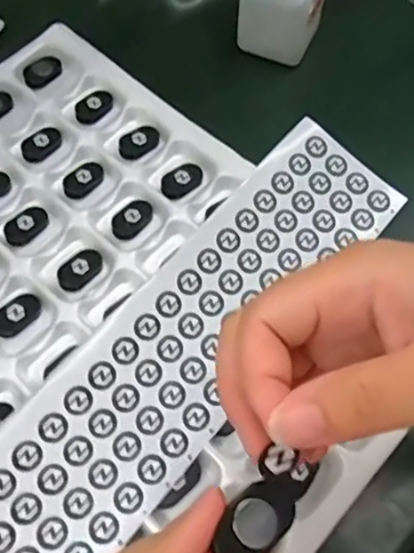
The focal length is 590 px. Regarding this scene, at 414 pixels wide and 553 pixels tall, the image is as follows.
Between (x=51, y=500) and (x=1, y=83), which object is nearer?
(x=51, y=500)

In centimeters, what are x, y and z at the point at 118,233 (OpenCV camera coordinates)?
(-5.4, -2.7, 36.4)

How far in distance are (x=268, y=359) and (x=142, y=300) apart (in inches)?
5.27

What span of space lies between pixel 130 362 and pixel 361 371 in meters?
0.158

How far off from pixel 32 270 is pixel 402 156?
0.447 meters

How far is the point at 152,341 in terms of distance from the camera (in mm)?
310

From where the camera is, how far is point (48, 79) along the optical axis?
0.412 meters

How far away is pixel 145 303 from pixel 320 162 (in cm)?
13.6

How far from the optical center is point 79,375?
11.65 inches

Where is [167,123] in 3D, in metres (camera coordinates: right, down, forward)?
(-0.026, -0.102, 0.392)

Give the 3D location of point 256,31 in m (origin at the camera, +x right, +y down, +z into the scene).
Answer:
(0.035, -0.175, 0.416)

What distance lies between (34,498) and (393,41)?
0.488 meters

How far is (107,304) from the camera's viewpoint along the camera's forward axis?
34.6cm

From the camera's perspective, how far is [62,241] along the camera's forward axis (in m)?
0.360

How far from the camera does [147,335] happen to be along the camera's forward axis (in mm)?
309

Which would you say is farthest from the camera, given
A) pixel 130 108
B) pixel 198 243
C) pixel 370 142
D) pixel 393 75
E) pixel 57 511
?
pixel 370 142

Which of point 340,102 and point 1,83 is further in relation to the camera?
point 340,102

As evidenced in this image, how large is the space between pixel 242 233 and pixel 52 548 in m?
0.183

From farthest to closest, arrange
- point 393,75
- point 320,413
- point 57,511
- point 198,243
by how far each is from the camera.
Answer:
point 393,75 > point 198,243 > point 57,511 > point 320,413

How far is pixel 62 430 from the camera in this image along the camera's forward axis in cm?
29.1

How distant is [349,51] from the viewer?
0.581m

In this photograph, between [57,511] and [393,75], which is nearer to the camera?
[57,511]

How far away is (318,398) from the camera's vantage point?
0.172m
